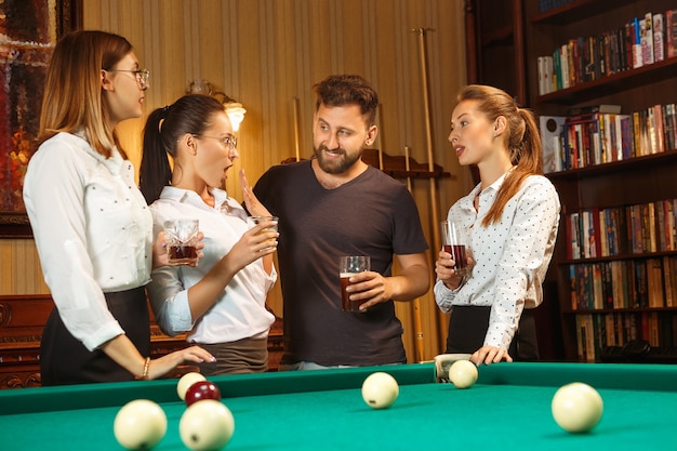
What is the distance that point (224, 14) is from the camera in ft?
18.4

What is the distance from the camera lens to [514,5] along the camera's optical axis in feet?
18.4

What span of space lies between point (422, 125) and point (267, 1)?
1319 mm

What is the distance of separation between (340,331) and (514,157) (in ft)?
2.91

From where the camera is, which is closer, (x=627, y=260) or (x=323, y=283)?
(x=323, y=283)

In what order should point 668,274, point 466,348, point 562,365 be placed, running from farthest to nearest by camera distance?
point 668,274 > point 466,348 > point 562,365

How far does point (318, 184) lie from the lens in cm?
345

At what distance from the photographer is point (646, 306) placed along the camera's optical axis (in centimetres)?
505

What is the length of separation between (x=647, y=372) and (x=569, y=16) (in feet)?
12.9

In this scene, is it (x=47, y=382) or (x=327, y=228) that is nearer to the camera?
(x=47, y=382)

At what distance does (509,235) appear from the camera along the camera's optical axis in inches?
115

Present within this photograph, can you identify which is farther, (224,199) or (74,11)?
(74,11)

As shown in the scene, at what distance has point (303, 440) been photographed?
1.47 meters

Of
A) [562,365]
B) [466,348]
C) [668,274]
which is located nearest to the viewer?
[562,365]

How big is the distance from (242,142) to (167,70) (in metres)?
0.61

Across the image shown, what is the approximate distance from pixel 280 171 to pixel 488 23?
130 inches

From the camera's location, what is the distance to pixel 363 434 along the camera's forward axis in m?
1.53

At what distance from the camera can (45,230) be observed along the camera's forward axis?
2314 mm

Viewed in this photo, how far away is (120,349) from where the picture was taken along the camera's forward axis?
7.68ft

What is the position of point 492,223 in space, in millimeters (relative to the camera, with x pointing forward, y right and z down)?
(3059, 518, -7)

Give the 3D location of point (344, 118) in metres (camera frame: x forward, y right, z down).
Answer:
(3.42, 0.02, -0.40)

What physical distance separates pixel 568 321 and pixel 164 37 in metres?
2.95

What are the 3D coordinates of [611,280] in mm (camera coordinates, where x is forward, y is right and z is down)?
(5262, 1578, 319)
